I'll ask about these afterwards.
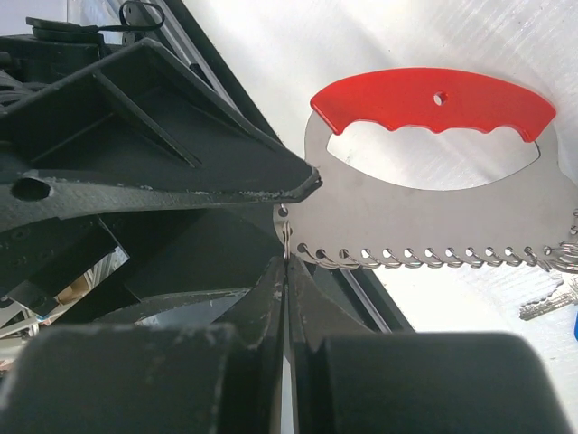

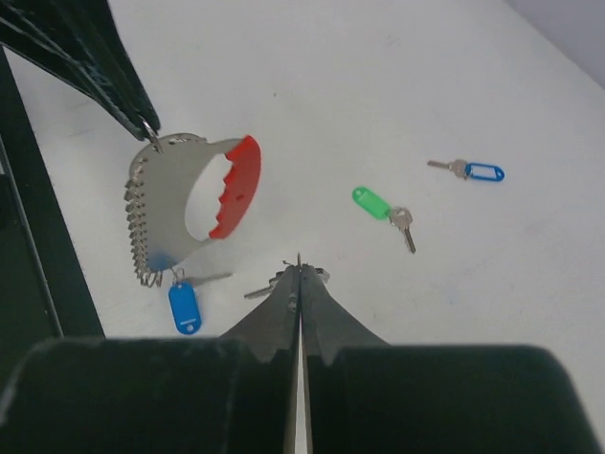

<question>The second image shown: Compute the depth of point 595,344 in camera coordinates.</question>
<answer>363 millimetres</answer>
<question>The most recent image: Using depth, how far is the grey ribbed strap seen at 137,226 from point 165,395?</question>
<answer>210 millimetres</answer>
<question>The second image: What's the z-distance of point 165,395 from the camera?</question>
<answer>31 millimetres</answer>
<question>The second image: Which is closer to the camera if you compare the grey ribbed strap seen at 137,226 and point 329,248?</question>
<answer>the grey ribbed strap seen at 137,226</answer>
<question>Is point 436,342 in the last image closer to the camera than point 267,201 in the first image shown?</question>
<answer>no</answer>
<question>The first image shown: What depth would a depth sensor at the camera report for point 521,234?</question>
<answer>160 millimetres</answer>
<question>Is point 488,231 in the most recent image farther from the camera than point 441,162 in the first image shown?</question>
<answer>yes</answer>
